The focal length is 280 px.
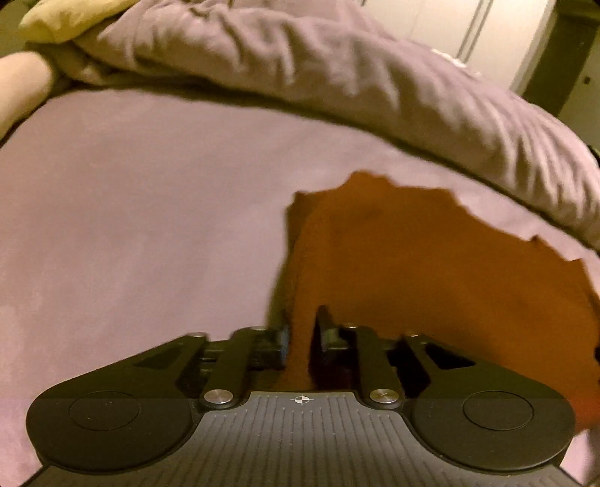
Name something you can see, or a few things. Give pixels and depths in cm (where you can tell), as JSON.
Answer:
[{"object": "pale pillow", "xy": [22, 85]}, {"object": "purple bed sheet", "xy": [131, 225], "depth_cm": 19.4}, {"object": "rust-brown knit garment", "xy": [412, 270], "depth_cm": 17.9}]

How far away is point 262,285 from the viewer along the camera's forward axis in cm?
18.9

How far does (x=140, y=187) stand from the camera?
221 millimetres

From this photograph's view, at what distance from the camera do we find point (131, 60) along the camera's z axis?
307mm

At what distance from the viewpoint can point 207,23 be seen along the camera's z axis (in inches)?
11.55

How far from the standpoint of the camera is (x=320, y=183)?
274mm

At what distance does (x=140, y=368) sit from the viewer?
0.066 metres

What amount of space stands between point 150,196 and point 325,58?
282mm

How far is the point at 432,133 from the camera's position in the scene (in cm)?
34.8

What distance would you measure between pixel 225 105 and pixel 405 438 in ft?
1.334

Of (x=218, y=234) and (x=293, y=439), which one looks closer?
(x=293, y=439)

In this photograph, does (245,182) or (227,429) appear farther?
(245,182)

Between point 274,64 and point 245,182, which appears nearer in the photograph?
point 245,182

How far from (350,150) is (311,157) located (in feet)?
0.201

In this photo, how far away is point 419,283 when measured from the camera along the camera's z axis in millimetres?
171

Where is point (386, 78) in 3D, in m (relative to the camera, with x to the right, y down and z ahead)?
(0.117, -0.230, 0.318)

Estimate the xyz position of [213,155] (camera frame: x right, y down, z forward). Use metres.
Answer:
(-0.088, -0.095, 0.269)

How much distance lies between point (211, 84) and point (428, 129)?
330 millimetres
